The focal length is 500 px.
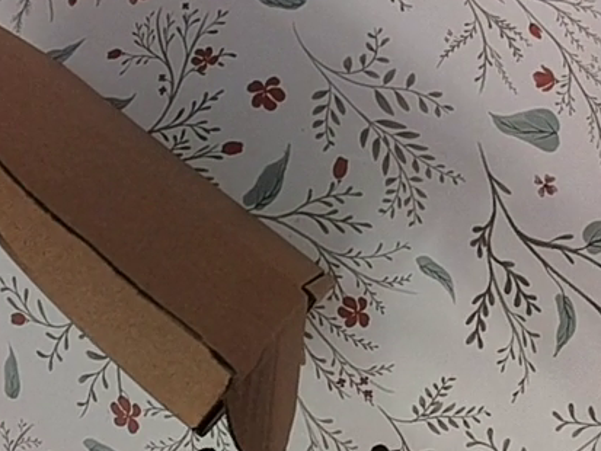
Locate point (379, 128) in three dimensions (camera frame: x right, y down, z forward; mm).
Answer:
(35, -42, 214)

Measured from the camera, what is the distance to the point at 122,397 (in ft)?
0.74

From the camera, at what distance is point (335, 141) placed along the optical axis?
21.6 cm

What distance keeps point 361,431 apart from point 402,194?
0.11 m

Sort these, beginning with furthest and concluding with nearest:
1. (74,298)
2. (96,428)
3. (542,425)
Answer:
(96,428)
(542,425)
(74,298)

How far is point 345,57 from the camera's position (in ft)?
0.71

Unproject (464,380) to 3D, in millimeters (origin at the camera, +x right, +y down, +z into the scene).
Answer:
(73, 69, 205)

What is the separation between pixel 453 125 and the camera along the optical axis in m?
0.21

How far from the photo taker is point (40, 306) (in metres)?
0.23

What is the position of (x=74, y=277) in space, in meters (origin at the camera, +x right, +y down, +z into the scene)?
(-0.064, 0.015, 0.131)

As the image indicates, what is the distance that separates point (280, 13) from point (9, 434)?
10.65 inches

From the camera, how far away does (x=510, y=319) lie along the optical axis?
0.20m

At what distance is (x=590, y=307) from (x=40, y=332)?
0.887 ft

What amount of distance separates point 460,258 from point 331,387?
0.262ft

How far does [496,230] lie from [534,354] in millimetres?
59

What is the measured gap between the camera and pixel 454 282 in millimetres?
207

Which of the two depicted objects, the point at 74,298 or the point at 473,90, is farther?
the point at 473,90

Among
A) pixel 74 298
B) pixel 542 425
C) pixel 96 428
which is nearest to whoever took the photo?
pixel 74 298

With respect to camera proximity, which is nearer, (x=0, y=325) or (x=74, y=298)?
(x=74, y=298)

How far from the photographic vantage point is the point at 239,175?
220mm

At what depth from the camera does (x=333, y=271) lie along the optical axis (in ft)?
0.70

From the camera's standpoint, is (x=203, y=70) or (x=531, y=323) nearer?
(x=531, y=323)

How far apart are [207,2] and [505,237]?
0.18 metres
